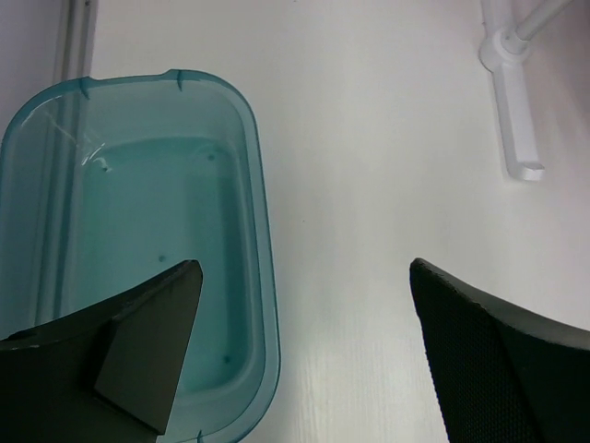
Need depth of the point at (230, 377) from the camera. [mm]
Roughly 386 mm.
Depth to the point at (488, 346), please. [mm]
Roughly 85 mm.
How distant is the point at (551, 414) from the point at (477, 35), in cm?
Roughly 55.9 cm.
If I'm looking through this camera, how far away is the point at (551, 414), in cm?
Roughly 6.4 cm.
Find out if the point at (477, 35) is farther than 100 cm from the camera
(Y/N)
N.
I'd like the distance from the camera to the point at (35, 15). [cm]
Roughly 46.3 cm.
